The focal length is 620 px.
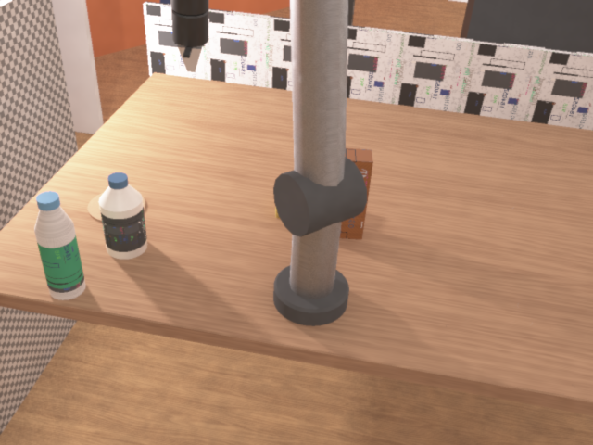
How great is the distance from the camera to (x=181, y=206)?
45.40 inches

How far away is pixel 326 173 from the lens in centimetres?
79.9

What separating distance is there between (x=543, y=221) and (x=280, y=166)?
1.716ft

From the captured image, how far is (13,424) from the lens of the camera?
1.697m

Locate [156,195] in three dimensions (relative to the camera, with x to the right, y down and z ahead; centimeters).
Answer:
(-26.5, -5.2, 117.8)

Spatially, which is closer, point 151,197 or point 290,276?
point 290,276

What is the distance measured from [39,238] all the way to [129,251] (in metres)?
0.168

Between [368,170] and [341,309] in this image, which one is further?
[368,170]

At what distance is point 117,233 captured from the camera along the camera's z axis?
992 mm

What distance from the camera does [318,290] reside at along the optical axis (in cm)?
91.1

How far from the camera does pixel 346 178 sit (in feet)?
2.705

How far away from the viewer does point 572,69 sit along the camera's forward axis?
4.668 feet

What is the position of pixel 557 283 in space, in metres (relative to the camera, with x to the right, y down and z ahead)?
(0.432, 0.101, 1.034)

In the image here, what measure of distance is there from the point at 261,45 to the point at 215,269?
725 millimetres

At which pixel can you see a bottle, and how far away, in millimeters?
(58, 248), 885 millimeters

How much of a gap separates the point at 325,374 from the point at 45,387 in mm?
816

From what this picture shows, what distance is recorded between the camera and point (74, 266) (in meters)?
0.919

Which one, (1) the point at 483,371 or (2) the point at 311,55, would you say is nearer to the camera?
(2) the point at 311,55
